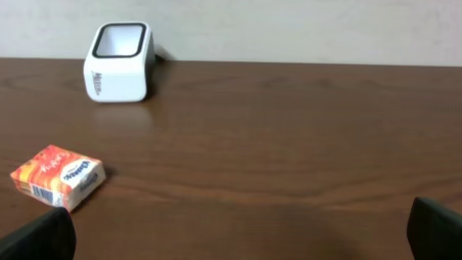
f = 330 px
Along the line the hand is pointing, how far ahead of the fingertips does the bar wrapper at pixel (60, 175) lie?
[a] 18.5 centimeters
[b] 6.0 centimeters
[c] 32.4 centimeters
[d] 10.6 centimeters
[a] 18.5 centimeters
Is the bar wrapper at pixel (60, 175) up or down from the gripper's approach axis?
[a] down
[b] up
[a] down
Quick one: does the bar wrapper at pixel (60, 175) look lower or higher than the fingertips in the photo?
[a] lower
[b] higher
[b] higher
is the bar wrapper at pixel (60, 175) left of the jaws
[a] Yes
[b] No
[a] Yes
